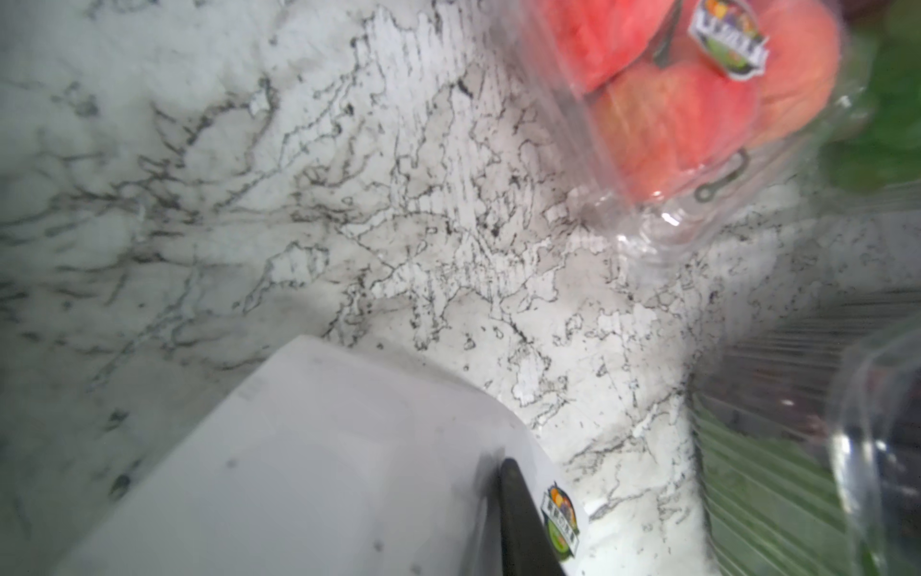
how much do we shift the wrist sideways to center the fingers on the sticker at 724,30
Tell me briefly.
Best guess: 6.2cm right.
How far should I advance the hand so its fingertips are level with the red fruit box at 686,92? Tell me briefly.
Estimated 2.9cm.
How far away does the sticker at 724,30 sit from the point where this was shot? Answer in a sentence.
I'd say 7.8cm.
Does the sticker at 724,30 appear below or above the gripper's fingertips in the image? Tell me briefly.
In the image, the sticker at 724,30 is above the gripper's fingertips.
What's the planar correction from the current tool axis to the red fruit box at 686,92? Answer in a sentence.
Go 5.3cm right and 9.4cm up.
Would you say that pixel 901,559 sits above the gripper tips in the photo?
No.
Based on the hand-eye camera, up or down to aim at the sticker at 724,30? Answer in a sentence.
The answer is up.
